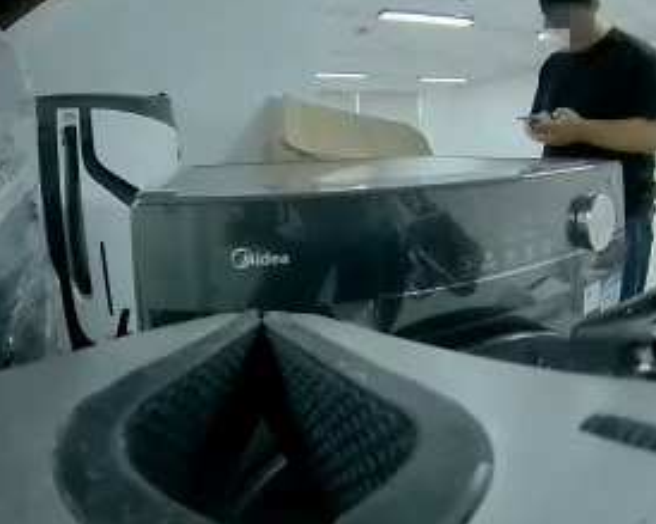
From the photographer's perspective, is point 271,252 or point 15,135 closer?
point 271,252

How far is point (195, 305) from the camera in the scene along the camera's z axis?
28.9cm

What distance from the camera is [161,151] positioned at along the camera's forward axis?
1.07 meters

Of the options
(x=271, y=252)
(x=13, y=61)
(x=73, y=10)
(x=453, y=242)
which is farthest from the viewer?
(x=73, y=10)

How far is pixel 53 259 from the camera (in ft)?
3.04

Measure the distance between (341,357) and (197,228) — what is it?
0.699 ft

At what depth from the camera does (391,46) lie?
4119 mm

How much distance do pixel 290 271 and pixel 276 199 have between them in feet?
0.20

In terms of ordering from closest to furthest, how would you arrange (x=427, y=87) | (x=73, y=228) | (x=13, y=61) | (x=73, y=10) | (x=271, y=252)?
(x=271, y=252)
(x=13, y=61)
(x=73, y=228)
(x=73, y=10)
(x=427, y=87)

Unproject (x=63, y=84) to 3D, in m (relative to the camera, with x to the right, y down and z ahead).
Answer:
(-1.136, -0.702, 1.157)

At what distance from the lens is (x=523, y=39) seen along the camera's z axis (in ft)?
13.80

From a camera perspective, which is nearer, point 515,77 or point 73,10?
point 73,10

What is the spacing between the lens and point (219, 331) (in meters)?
0.10

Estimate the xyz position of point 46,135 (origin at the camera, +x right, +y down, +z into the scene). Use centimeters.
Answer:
(-83.9, -33.2, 83.2)

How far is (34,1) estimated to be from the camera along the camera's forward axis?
96.1 cm

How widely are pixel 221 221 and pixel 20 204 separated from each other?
446 millimetres

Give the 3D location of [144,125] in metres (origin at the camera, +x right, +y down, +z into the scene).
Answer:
(-0.580, -0.412, 0.992)

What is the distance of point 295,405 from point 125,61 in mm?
1667

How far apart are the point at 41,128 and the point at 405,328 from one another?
1123 millimetres

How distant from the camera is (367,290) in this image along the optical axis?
12.54 inches

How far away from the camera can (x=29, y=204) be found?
1.616 feet

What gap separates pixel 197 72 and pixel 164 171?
613 mm

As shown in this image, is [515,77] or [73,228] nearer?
[73,228]
